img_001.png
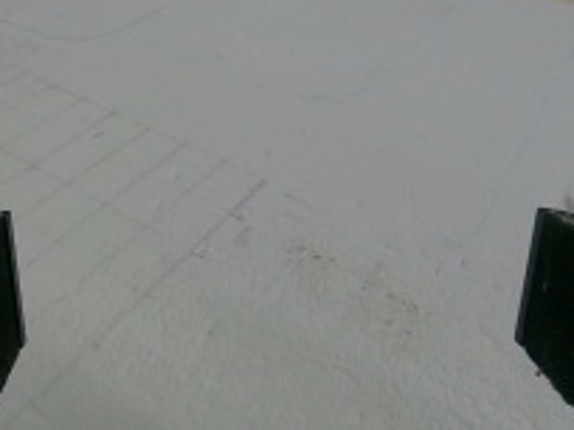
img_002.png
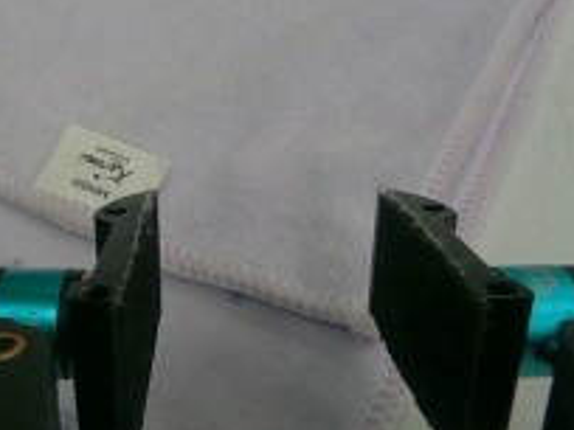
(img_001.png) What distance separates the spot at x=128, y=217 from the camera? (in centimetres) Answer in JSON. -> {"estimate_cm": 21}
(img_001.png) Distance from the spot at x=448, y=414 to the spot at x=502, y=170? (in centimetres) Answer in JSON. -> {"estimate_cm": 12}
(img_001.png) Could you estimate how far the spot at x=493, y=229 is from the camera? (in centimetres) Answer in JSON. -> {"estimate_cm": 23}
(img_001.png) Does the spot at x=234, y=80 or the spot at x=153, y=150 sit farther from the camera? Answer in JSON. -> {"estimate": "spot at x=234, y=80"}
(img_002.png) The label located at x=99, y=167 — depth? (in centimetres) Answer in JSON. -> {"estimate_cm": 15}
